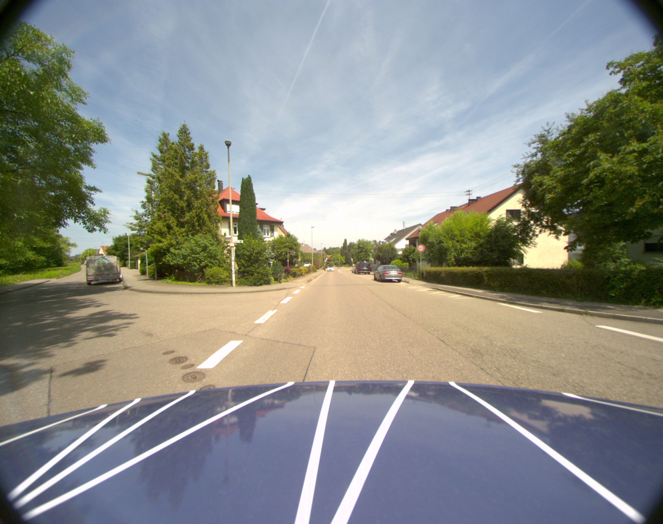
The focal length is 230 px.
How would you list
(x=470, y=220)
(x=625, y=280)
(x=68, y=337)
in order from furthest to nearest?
(x=470, y=220)
(x=625, y=280)
(x=68, y=337)

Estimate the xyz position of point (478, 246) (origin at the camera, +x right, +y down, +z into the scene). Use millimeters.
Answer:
(14205, -1741, 22622)

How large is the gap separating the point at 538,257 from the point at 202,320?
3553 centimetres

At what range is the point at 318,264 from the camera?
57.4 metres

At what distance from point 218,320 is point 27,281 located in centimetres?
2963

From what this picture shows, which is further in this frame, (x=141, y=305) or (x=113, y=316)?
(x=141, y=305)

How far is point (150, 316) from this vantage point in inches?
308

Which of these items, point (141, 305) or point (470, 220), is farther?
point (470, 220)

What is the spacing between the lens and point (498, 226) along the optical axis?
23.1m

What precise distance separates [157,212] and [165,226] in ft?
4.89

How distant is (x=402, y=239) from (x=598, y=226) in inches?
1836

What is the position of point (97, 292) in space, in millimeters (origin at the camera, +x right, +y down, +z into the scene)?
(-13534, 1621, 13382)

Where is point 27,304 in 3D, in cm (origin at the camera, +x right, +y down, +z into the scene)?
(-1352, 175, 1031)

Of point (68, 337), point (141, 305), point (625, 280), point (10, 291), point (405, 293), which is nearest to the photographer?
point (68, 337)

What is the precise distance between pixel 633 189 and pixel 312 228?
39.1 meters

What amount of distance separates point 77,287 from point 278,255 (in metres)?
14.4

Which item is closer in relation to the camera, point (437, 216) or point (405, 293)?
point (405, 293)

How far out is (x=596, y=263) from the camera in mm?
17150

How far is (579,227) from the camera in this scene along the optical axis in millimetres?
7820

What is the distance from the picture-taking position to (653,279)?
6728mm

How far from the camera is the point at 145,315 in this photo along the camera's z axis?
8.03 meters

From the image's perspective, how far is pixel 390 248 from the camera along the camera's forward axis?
43.6 m

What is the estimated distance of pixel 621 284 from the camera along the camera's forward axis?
7227 millimetres
